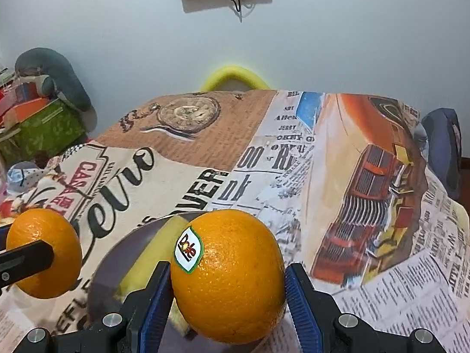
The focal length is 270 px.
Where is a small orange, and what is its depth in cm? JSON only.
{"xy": [227, 264], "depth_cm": 9.5}
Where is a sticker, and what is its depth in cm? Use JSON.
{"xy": [188, 250], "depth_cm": 10.0}
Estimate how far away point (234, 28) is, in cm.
103.8
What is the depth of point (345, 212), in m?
0.29
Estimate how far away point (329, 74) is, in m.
1.09
